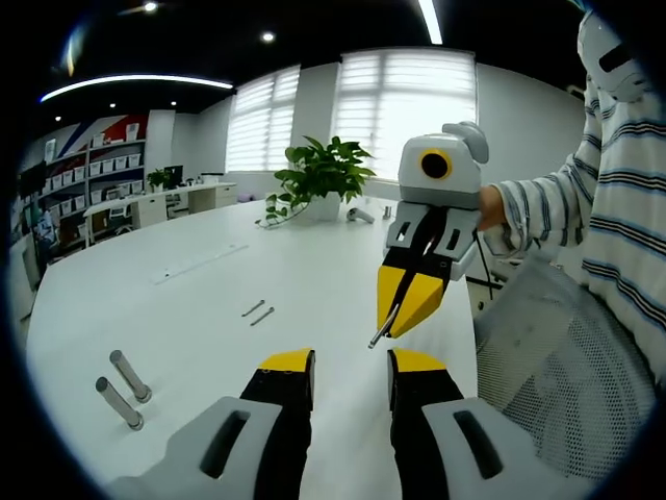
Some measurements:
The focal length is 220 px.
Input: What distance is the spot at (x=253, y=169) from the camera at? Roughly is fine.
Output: It's about 3.26 metres away.
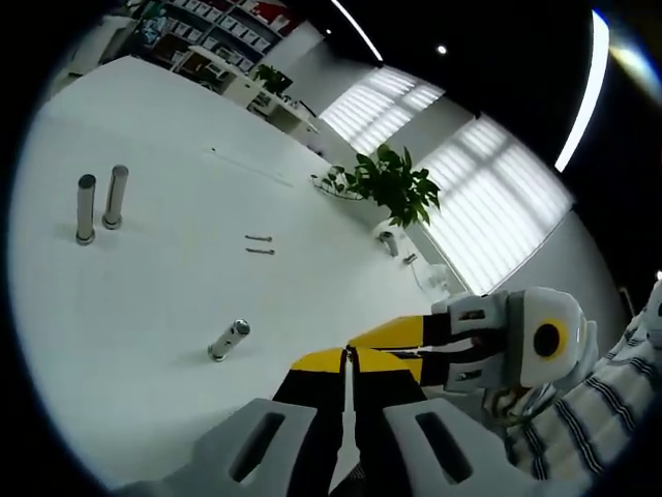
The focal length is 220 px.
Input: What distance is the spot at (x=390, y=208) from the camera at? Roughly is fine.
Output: It's about 0.84 metres away.
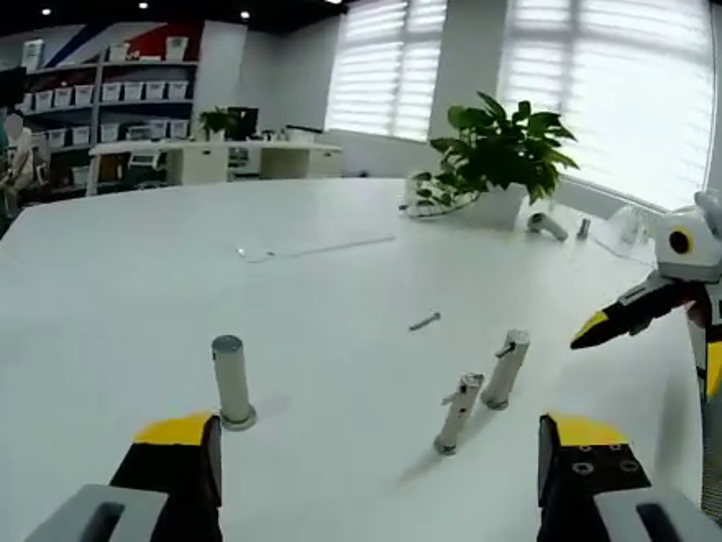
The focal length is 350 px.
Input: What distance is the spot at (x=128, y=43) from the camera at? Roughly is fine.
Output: It's about 3.29 metres away.
